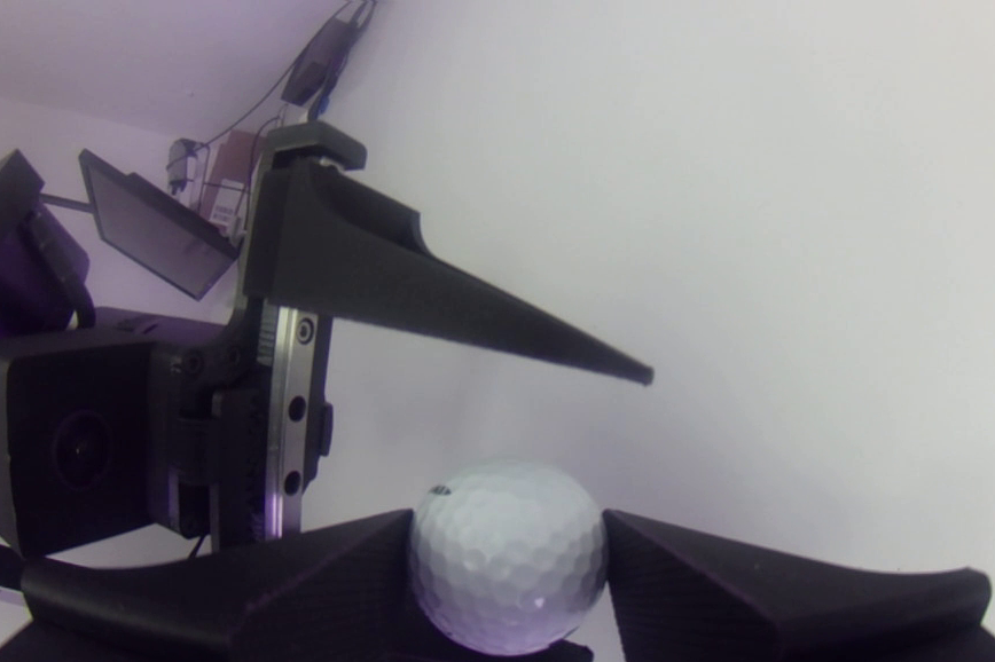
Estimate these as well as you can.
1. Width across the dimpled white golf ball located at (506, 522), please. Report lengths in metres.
0.046 metres
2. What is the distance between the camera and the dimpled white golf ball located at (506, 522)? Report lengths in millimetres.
111 millimetres
